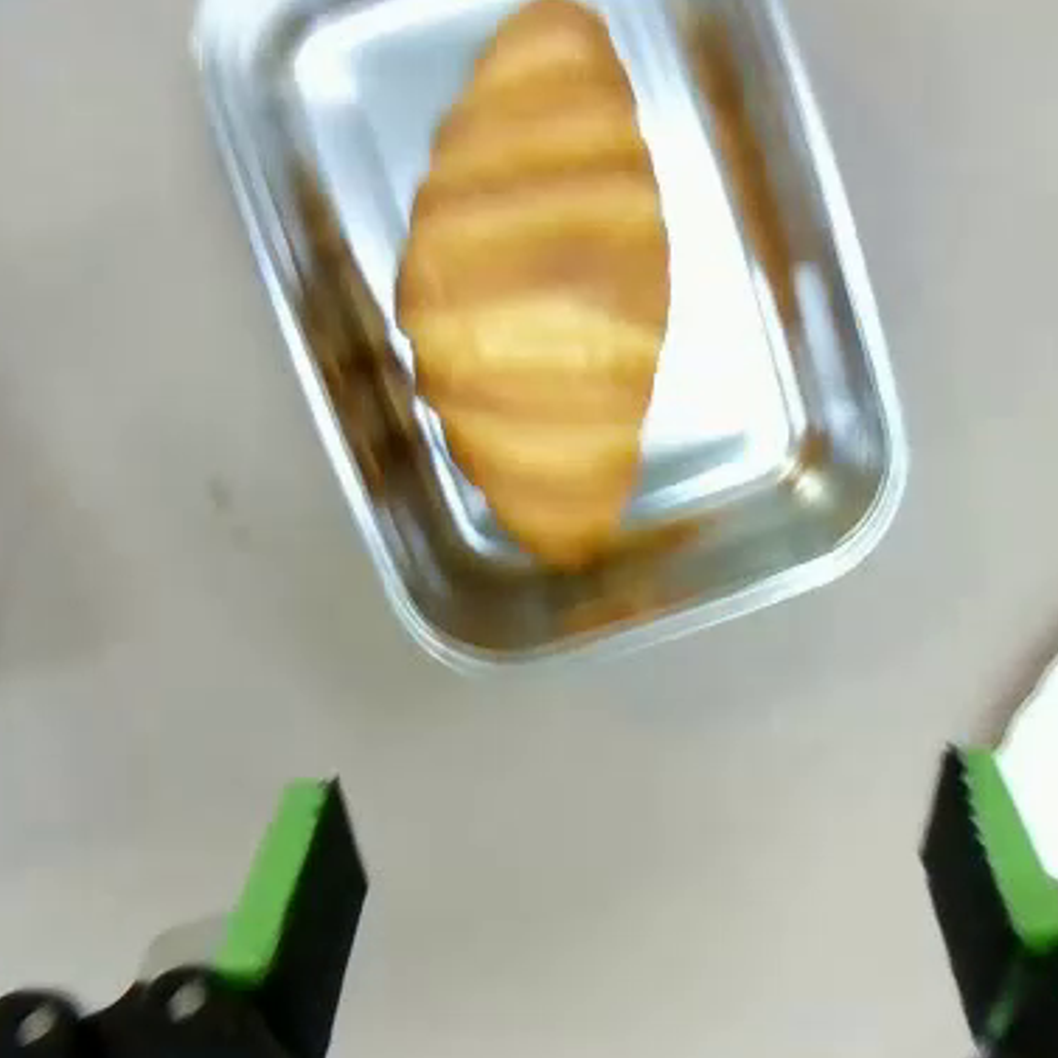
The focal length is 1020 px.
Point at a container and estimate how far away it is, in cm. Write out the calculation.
Pixel: (343, 23)
Opposite edges: (288, 339), (831, 158)
Size in pixels = sqrt((831 - 288)^2 + (339 - 158)^2) = 572 px
True size: about 12.8 cm
Depth = focal length * true size / size in pixels = 1020 * 12.8 / 572 = 22.8 cm
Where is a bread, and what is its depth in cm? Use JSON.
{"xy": [537, 262], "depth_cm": 22.6}
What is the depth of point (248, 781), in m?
0.31
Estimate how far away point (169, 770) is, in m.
0.30
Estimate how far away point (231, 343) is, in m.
0.27
